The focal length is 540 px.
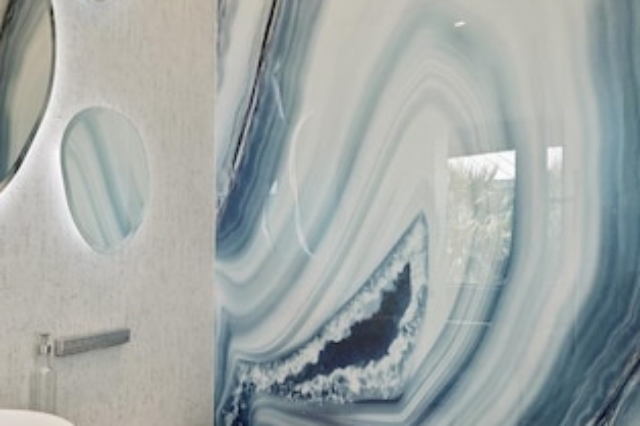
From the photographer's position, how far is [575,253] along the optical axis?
1749mm

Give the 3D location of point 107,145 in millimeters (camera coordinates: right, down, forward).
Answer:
(-614, -192, 1498)

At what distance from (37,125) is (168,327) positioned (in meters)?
0.79

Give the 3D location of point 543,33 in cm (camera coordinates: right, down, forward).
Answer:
(62, -50, 185)

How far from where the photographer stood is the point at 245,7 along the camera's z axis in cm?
215

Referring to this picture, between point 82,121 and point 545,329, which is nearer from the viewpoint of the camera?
point 82,121

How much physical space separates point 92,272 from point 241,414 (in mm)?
897

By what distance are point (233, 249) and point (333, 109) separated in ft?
2.03

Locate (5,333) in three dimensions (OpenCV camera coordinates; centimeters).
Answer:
(-73, 27, 112)

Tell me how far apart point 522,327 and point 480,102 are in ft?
2.28

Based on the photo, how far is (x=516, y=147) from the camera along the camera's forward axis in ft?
5.99

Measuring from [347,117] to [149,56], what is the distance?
70 cm

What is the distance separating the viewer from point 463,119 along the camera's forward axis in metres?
1.87

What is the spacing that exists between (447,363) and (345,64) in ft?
3.48

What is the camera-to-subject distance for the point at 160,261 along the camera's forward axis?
5.63 feet

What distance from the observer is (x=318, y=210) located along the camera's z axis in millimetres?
1994

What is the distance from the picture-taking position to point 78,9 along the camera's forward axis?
1422mm

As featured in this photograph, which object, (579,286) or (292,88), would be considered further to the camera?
(292,88)

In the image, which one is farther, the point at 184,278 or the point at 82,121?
the point at 184,278

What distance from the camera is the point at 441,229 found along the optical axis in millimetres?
1859

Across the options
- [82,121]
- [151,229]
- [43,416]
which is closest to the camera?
[43,416]

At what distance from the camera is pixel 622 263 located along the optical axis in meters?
1.71

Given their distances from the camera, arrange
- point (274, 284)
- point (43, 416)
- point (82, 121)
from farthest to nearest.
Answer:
point (274, 284) > point (82, 121) > point (43, 416)
